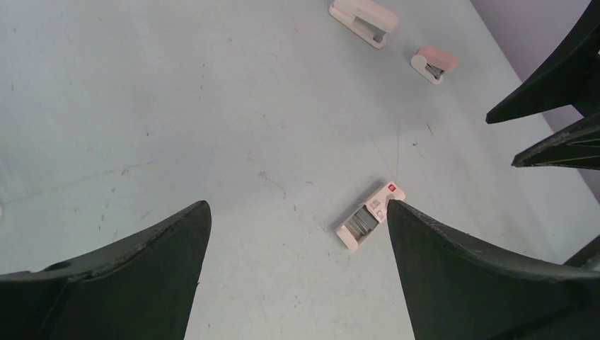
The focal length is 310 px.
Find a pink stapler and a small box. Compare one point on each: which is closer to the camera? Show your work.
Pink stapler: pixel (431, 61), depth ~ 49.0 cm
Small box: pixel (369, 215), depth ~ 35.6 cm
Depths: 35.6 < 49.0
Closer to the camera: small box
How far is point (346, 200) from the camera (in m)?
0.370
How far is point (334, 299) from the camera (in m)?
0.321
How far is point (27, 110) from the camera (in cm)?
28.0
